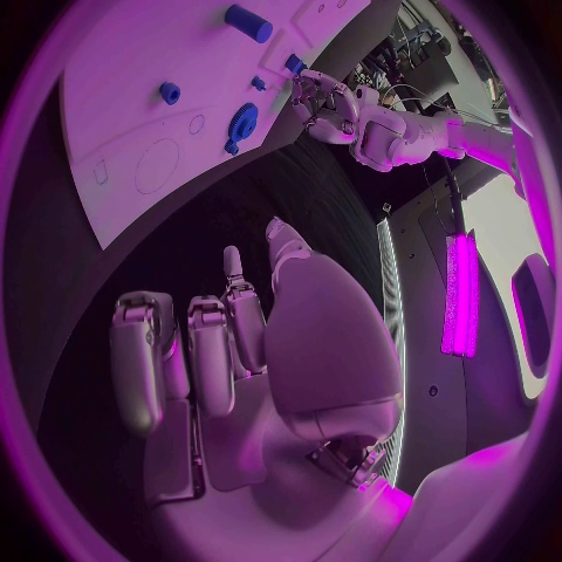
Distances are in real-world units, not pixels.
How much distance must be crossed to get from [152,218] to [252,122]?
20.6cm

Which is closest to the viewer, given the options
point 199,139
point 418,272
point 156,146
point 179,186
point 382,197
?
point 156,146

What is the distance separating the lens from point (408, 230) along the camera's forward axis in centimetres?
182.3

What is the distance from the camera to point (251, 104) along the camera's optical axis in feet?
0.618

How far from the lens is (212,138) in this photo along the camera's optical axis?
0.619 feet

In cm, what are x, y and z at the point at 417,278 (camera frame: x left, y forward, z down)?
(-155.0, 133.5, -2.2)

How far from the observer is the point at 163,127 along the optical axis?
0.340ft

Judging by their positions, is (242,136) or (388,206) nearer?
(242,136)

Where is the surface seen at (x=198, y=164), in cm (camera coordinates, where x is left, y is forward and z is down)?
(12.4, 20.6, -14.7)

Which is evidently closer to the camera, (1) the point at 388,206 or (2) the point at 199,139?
(2) the point at 199,139

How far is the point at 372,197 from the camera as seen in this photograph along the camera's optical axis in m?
2.359

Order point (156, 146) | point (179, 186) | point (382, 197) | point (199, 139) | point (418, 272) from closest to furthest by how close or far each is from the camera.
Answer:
point (156, 146), point (199, 139), point (179, 186), point (418, 272), point (382, 197)

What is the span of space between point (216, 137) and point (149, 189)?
11.7 cm

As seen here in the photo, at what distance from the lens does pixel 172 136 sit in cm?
12.3

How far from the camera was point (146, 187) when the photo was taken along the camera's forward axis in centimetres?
13.9

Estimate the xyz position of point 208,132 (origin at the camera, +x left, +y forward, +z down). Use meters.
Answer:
(0.095, 0.172, -0.166)

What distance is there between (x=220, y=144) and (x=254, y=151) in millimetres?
200

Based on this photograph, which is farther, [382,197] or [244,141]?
[382,197]

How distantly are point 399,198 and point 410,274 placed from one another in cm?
150.1

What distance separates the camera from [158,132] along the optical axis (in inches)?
4.07

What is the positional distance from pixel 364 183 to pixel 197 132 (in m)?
2.953

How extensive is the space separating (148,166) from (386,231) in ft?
9.671

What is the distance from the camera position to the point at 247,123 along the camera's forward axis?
0.202m
